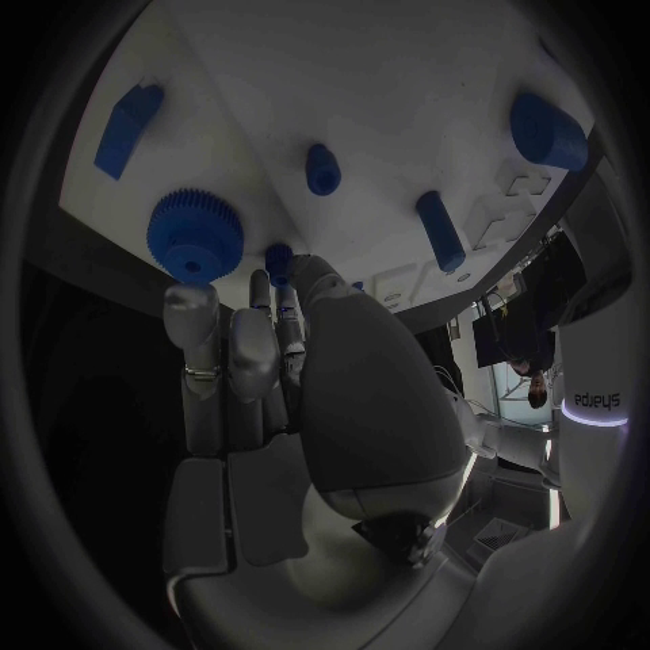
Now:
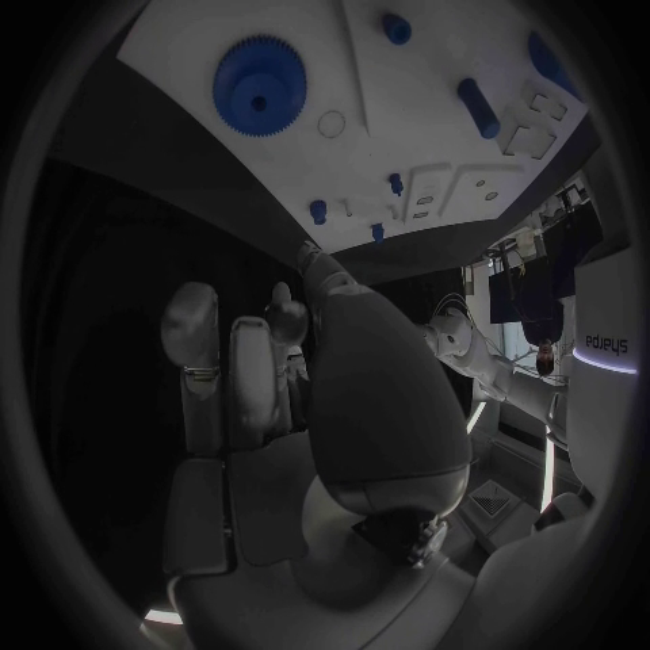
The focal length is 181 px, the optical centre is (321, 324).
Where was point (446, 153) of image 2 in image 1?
[410, 256]
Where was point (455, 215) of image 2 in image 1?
[428, 298]
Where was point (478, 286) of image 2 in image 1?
[463, 329]
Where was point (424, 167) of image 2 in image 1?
[387, 272]
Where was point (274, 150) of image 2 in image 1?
[227, 281]
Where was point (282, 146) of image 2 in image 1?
[234, 278]
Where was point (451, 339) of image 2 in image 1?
hidden
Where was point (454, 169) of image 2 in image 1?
[420, 267]
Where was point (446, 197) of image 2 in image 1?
[415, 288]
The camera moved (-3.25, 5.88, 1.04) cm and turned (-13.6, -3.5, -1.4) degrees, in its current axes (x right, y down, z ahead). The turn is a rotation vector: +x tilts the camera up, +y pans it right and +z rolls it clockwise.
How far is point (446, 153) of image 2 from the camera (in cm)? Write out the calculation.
In image 1: (410, 256)
Lens distortion: too large to triangulate
Depth by eye ≈ 14.0 cm
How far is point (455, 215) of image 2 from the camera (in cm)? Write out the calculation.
In image 1: (428, 298)
Lens distortion: too large to triangulate
Depth by eye ≈ 25.5 cm
